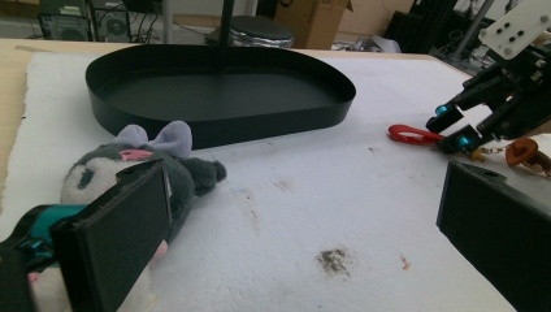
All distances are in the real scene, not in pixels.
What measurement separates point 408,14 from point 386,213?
273.9 cm

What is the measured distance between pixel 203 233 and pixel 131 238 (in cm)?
12.1

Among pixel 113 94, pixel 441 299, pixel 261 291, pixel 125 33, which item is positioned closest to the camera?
pixel 261 291

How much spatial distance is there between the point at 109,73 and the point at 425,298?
0.341m

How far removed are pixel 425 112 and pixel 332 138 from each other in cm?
21.1

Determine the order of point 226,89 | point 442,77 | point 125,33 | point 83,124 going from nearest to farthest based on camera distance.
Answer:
point 83,124
point 226,89
point 442,77
point 125,33

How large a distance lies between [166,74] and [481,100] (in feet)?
1.221

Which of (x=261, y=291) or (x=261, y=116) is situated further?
(x=261, y=116)

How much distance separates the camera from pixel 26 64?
321 mm

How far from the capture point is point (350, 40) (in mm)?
2594

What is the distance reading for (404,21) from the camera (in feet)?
8.069

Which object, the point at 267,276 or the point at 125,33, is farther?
the point at 125,33

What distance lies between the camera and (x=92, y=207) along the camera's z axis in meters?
0.060

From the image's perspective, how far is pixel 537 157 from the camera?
34.2 centimetres

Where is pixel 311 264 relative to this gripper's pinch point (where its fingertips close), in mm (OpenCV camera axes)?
(14, 64, 72)

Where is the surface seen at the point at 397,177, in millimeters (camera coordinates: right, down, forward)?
(122, 21, 282)

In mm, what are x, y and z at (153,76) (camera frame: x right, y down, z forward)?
(-140, -92, 324)

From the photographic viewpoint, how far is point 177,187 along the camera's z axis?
0.155 m

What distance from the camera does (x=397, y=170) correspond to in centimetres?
29.2

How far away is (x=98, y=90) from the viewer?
27.5cm

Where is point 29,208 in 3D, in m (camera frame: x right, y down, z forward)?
(-0.151, 0.032, 0.171)

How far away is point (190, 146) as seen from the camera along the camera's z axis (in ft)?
0.578

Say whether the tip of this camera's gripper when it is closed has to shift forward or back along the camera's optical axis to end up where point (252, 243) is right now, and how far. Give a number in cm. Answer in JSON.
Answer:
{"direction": "forward", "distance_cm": 7.4}

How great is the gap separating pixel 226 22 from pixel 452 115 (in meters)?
0.298

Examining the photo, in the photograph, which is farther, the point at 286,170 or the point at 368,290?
the point at 286,170

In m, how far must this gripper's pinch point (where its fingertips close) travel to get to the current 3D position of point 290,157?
0.155

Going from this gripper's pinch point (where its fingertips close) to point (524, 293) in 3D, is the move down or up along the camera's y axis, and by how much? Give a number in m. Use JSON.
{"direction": "down", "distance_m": 0.022}
